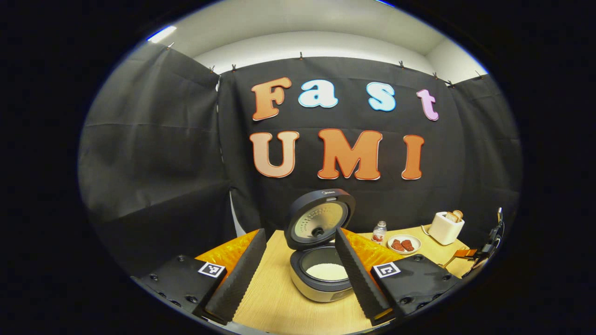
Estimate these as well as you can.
Q: Tell me the distance from the camera to the spot at (x=384, y=89).
[A] 697 mm
[B] 318 mm
A: A
Q: Please give distance of the spot at (x=234, y=89) from the spot at (x=271, y=246).
[A] 1220 mm
[B] 586 mm
A: A
Q: Now find how far the spot at (x=363, y=212) is from the spot at (x=251, y=220).
[A] 817 mm
[B] 516 mm
[C] 1294 mm
[D] 2049 mm
A: A
Q: How far are the spot at (x=384, y=89) and the spot at (x=305, y=235) from each other?
[A] 2086 mm
[B] 487 mm
[C] 235 mm
[D] 1007 mm
A: D
Q: closer one? the spot at (x=305, y=235) / the spot at (x=363, y=212)
[A] the spot at (x=305, y=235)
[B] the spot at (x=363, y=212)
A: A
